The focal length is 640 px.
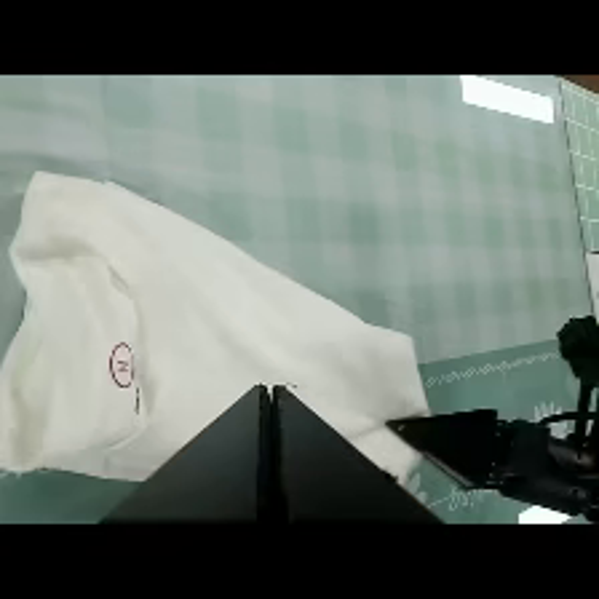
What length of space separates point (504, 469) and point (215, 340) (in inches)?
8.79

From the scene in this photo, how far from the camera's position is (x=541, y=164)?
85.5cm

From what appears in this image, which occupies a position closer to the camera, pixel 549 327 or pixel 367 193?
pixel 367 193

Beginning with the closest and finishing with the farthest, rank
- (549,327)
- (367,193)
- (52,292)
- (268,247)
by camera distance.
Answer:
(52,292) → (268,247) → (367,193) → (549,327)

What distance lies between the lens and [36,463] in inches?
14.48

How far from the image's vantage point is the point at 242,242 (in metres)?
0.493

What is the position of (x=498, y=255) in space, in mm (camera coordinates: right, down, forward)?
(257, -64, 751)

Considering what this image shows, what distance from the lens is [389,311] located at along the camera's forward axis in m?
0.602

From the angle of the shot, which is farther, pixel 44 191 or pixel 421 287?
pixel 421 287

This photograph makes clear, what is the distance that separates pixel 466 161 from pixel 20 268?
52.7cm

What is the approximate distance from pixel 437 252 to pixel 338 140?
0.550ft

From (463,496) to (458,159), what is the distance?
364mm

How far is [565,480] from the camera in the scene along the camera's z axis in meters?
0.442

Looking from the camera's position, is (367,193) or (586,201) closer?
(367,193)

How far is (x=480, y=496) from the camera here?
2.159 feet

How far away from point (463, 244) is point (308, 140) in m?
0.241

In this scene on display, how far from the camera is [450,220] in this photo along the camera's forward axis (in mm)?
691

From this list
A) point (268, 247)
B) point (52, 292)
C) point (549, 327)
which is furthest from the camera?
point (549, 327)

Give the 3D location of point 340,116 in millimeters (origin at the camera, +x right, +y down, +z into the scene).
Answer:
(57, -178, 591)

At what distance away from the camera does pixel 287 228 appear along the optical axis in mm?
527

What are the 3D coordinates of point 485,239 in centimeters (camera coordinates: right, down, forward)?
(23.6, -8.1, 73.5)

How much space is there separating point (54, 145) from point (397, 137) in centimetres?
36.2

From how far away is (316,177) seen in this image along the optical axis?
559 mm
